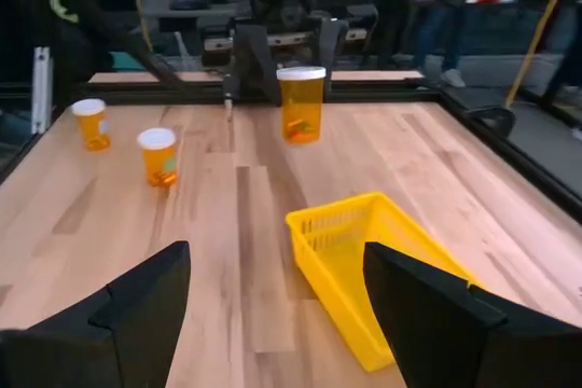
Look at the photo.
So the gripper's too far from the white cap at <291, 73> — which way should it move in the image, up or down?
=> up
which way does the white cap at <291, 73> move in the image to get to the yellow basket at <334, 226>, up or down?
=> down
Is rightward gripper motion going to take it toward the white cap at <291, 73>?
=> yes
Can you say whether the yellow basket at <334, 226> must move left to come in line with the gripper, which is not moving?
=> yes
